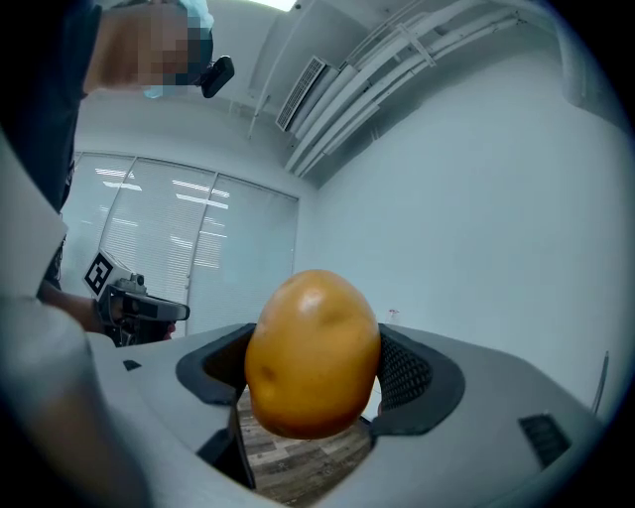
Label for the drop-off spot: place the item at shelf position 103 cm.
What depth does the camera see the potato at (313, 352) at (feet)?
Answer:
approx. 0.2 ft
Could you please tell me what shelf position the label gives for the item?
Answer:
103 cm
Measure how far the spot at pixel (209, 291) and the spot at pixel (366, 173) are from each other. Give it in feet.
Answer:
approx. 6.5 ft
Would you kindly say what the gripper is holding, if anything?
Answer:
The gripper is holding a rounded, orange-brown object that looks like a potato or a fruit.
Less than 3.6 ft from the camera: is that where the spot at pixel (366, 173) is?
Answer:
no
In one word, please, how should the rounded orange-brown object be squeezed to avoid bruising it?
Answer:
Gently
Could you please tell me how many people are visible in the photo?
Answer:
There is one person visible.
